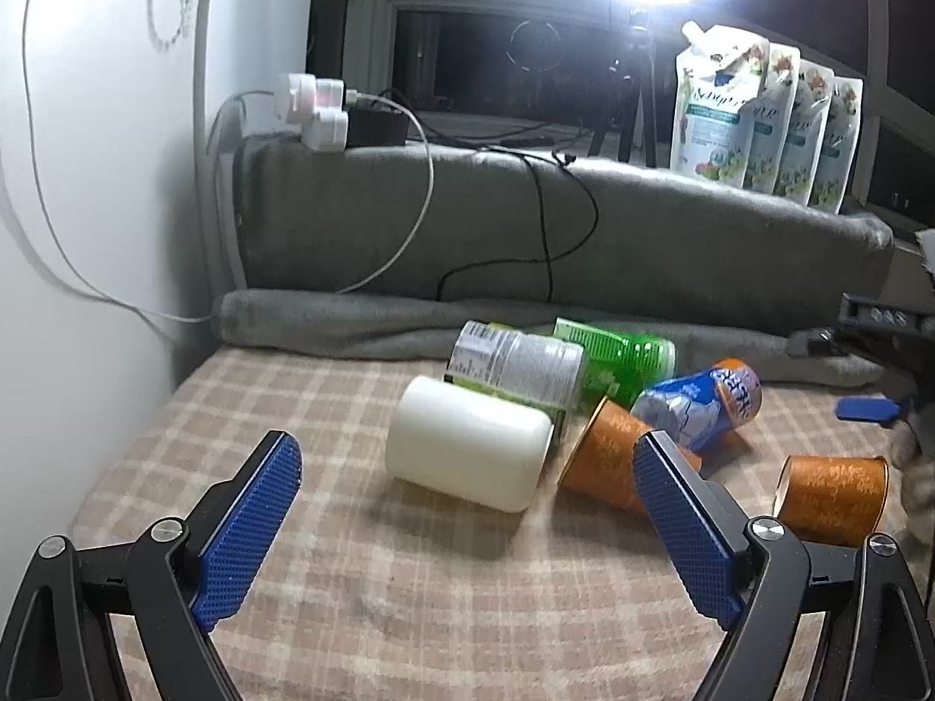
Question: Would pulling the green bottle at pixel (621, 364) to the right bring it closer to the centre of the photo?
Options: no | yes
Answer: no

Question: Compared with the left side of the image, does the right side show more or less of the green bottle at pixel (621, 364)?
Options: more | less
Answer: more

